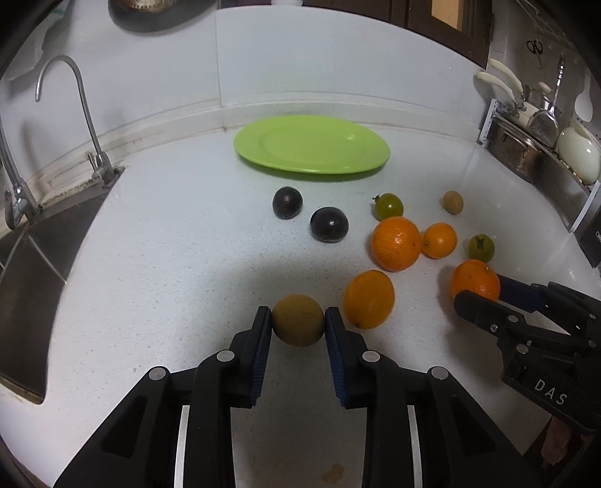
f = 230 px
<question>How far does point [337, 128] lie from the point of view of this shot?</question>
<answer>The estimated depth of point [337, 128] from the camera is 339 millimeters.</answer>
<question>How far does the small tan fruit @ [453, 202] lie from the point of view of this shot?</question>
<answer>The estimated depth of the small tan fruit @ [453, 202] from the camera is 212 millimeters.</answer>
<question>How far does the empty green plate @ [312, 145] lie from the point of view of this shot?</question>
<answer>The estimated depth of the empty green plate @ [312, 145] from the camera is 302 millimeters.</answer>
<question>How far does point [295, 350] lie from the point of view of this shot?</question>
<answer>The estimated depth of point [295, 350] from the camera is 129 millimeters.</answer>
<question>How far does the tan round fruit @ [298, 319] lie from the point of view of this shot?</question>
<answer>The estimated depth of the tan round fruit @ [298, 319] from the camera is 106 millimeters.</answer>
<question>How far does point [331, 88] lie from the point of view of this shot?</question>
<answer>The estimated depth of point [331, 88] from the camera is 358 millimeters.</answer>
